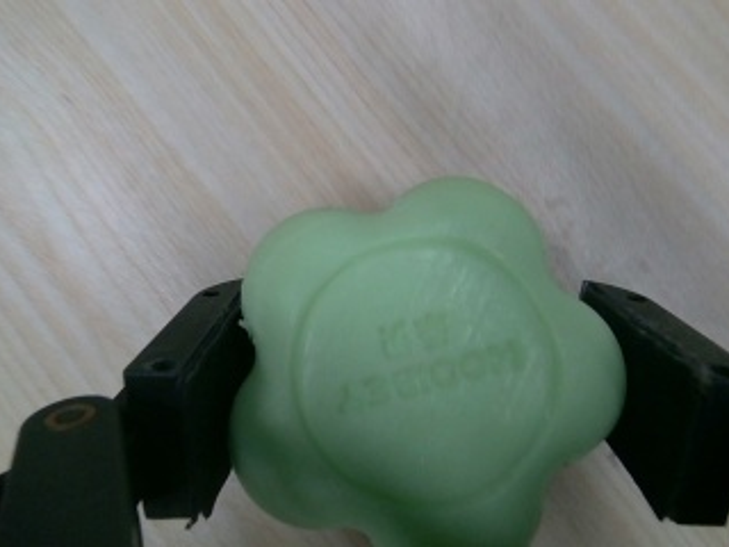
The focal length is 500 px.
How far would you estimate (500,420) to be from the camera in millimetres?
66

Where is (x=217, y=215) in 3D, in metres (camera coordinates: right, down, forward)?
(-0.033, -0.013, 0.111)

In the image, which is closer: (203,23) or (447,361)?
(447,361)

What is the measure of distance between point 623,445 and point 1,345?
0.129 m

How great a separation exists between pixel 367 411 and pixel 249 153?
6.8 centimetres

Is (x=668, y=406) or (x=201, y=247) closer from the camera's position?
(x=668, y=406)

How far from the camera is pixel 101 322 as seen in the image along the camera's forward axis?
11.1cm

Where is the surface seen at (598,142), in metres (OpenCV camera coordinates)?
(0.052, -0.029, 0.110)

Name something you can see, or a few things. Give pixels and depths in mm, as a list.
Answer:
- green flower-shaped soap (427, 370): 66 mm

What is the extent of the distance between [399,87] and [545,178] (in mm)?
38

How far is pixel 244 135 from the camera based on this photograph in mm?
110

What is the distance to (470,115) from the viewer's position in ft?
0.361

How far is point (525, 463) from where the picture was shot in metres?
0.066

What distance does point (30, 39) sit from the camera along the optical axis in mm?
110

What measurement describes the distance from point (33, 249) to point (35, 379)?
2.9 cm

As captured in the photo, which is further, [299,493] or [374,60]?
[374,60]

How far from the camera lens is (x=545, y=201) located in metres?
0.110

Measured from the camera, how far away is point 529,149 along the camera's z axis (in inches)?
4.33
